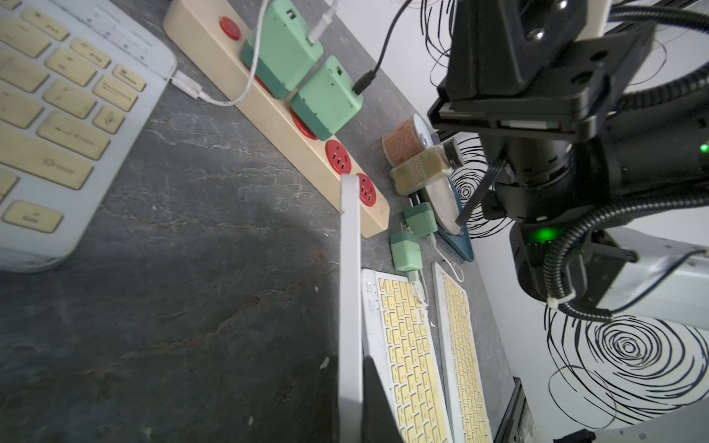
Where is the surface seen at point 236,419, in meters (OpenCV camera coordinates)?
(-0.063, 0.100, 0.135)

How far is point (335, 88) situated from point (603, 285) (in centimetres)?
25.5

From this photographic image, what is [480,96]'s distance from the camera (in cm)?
14.5

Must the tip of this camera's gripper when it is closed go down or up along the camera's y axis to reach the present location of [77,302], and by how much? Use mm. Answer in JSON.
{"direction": "up", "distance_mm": 19}

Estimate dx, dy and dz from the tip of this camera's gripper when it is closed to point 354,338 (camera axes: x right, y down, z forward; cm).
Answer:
(0.0, -2.0, -2.6)

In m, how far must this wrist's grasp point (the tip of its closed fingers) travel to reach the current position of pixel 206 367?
0.088

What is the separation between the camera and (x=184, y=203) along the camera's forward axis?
15.0 centimetres

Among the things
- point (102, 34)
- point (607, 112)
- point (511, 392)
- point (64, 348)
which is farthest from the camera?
point (511, 392)

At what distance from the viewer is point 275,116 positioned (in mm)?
203

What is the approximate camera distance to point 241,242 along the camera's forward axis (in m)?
0.170

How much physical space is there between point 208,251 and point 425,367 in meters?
0.277

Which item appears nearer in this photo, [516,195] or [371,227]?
[516,195]

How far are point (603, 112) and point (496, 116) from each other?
1.76 inches

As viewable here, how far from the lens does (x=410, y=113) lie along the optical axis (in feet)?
2.114

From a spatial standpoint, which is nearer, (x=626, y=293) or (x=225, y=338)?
(x=225, y=338)

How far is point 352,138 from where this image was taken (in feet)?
1.148

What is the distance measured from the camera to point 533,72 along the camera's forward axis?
0.126 meters

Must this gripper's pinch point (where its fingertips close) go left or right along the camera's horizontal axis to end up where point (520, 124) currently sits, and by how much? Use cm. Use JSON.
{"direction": "right", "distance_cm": 9.5}

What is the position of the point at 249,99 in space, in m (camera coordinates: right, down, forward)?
(-0.082, -0.092, 0.197)

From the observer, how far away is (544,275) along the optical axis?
0.654 feet

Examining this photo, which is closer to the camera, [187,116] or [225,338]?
[225,338]

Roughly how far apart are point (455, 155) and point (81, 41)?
36.4 cm

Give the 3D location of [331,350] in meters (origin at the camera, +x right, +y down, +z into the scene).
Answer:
(-0.017, 0.097, 0.202)

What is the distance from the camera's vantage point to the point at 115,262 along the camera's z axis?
11.8cm

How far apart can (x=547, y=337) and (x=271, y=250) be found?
0.768 metres

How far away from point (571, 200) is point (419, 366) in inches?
8.77

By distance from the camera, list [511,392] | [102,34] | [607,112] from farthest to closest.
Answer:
[511,392] → [102,34] → [607,112]
